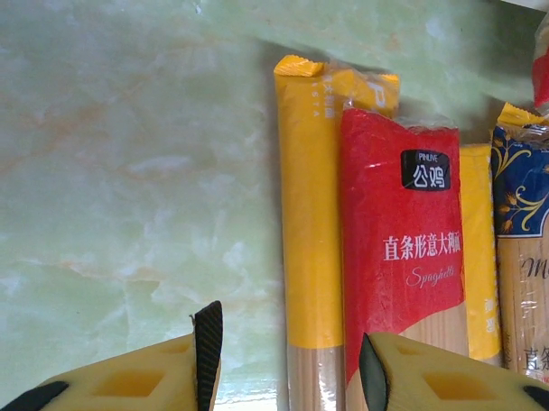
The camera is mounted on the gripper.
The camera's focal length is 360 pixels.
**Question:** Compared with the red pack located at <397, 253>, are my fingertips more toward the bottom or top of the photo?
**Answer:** The fingertips are nearer the bottom of the photo than the red pack located at <397, 253>.

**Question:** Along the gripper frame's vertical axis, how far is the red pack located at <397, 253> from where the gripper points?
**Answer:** For the arm to point straight at the red pack located at <397, 253>, its up/down shift in the tool frame is 2.8 centimeters down.

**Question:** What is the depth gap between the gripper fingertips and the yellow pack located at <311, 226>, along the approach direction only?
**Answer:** About 9.0 centimeters along the axis.

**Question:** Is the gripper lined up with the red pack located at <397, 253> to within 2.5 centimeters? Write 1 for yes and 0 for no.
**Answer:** 0

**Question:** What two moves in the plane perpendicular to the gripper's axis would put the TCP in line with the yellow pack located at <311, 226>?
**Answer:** The sideways and vertical offset from the gripper's axis to the yellow pack located at <311, 226> is 0.9 centimeters to the right and 2.2 centimeters down.

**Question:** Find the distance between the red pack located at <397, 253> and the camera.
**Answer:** Estimated at 17.3 centimeters.

